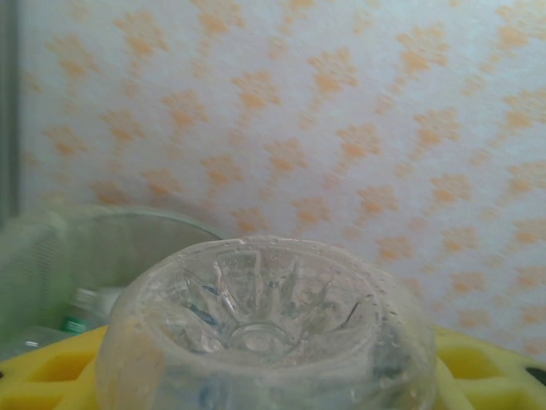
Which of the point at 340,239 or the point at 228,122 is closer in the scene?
the point at 228,122

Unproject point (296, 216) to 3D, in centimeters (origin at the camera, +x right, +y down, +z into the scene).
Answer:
(3.5, 1.7, 50.7)

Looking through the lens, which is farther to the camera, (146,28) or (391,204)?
(391,204)

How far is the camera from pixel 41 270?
0.977ft

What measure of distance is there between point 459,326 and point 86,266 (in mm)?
608

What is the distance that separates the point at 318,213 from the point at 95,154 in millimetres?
334

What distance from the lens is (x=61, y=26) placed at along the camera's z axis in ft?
1.261

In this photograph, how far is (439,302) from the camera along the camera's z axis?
1.895ft

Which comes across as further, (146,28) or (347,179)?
(347,179)

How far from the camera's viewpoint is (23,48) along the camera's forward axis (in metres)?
0.404

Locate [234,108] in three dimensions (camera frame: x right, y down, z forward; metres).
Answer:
(-0.048, -0.120, 0.421)

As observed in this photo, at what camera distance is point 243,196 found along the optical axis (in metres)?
0.497

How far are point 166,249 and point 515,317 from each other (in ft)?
1.917

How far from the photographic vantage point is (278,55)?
0.381m

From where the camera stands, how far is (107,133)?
459 mm

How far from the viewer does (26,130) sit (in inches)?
18.44

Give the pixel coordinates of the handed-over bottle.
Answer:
(254, 334)

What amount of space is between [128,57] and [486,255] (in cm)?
56.4
